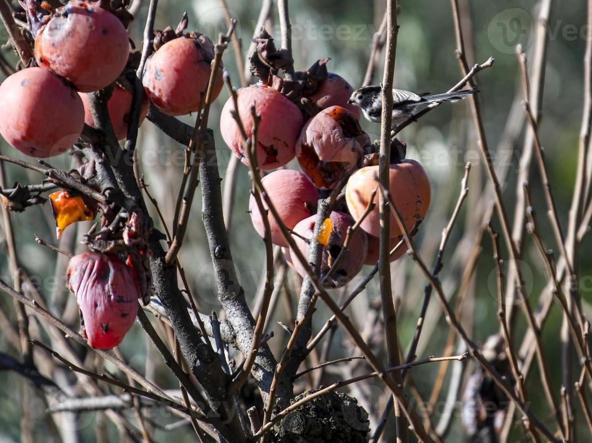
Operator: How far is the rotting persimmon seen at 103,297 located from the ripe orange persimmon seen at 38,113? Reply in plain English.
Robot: Straight-line distance, the rotting persimmon seen at 103,297 to the ripe orange persimmon seen at 38,113: 14.5 cm.
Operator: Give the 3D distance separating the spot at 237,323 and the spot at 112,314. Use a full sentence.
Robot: The direct distance between the spot at 237,323 and the spot at 112,314 works out to 17.3 cm.
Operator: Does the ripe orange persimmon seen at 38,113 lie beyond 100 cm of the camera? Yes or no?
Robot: No.
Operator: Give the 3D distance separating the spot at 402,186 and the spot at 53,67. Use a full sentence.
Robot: The 3D distance between the spot at 402,186 and the spot at 53,67 comes to 28.7 cm.
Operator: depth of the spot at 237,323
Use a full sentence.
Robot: In this image, the depth of the spot at 237,323 is roughly 98.3 cm.
